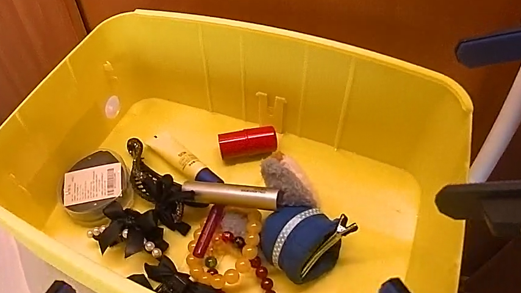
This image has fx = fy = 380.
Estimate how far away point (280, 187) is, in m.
0.285
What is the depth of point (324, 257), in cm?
27.6
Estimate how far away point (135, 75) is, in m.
0.392
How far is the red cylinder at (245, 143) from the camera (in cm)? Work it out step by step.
True size ≈ 5.4 cm
Edges: (219, 148), (276, 138)
Size in the image = √((276 − 219)² + (148 − 138)²) = 58 px
Depth = focal length × true size / size in the image = 380 × 5.4 / 58 = 35.4 cm
